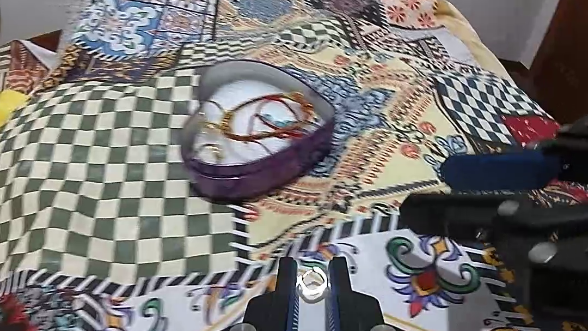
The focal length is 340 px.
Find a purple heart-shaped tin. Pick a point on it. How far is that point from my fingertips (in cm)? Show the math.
Where the fingertips would meet: at (314, 272), depth ~ 13.1 cm
Purple heart-shaped tin: at (260, 168), depth ~ 18.8 cm
Forward = object depth - fingertip depth = 18.8 - 13.1 = 5.7 cm
Right of the fingertips ~ -3.1 cm
Down from the fingertips ~ -4.4 cm
Total distance = sqrt(forward**2 + right**2 + down**2) = sqrt(5.7**2 + (-3.1)**2 + (-4.4)**2) = 7.8 cm
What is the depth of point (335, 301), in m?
0.097
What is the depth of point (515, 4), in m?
1.506
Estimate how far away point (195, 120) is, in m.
0.204
